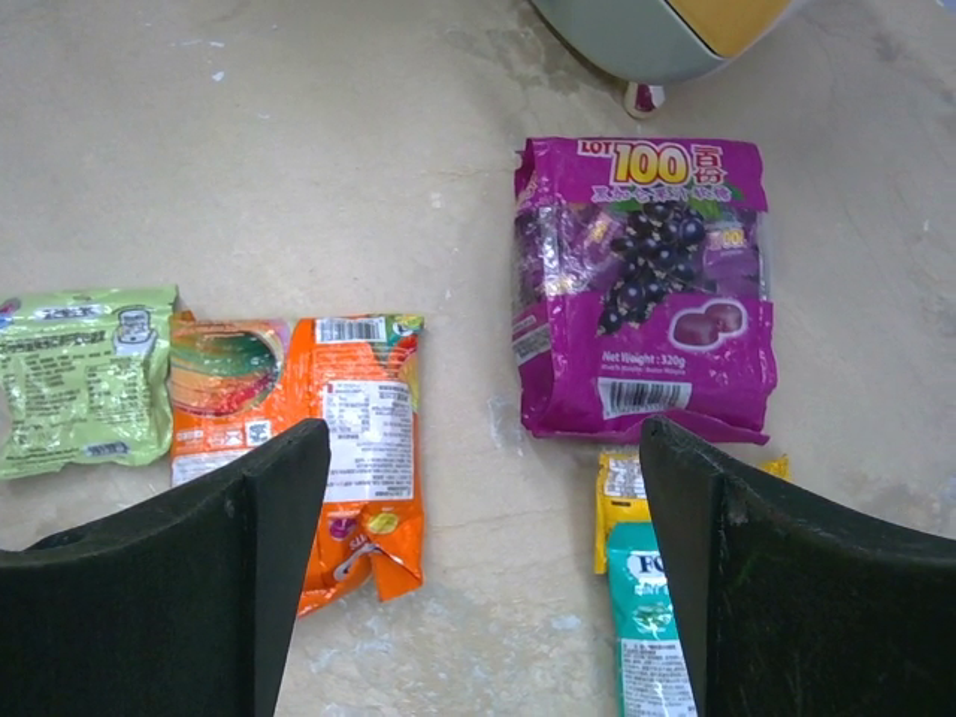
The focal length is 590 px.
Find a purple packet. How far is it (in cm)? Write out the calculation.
Position in the image: (646, 312)
Endpoints: (516, 289), (765, 291)
Span in the image = √((765 - 516)² + (291 - 289)²) = 249 px
True span ≈ 13.0 cm
Distance from the camera = focal length × true span / span in the image = 590 × 13.0 / 249 = 30.8 cm
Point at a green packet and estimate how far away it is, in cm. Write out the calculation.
Position in the image: (84, 354)
Endpoints: (88, 292), (88, 462)
Span in the image = 462 - 292 = 170 px
True span ≈ 9.1 cm
Distance from the camera = focal length × true span / span in the image = 590 × 9.1 / 170 = 31.6 cm
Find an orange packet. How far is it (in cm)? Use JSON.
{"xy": [247, 380], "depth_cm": 29.1}
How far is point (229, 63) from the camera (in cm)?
35.3
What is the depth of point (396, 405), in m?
0.300
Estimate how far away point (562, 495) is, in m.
0.329
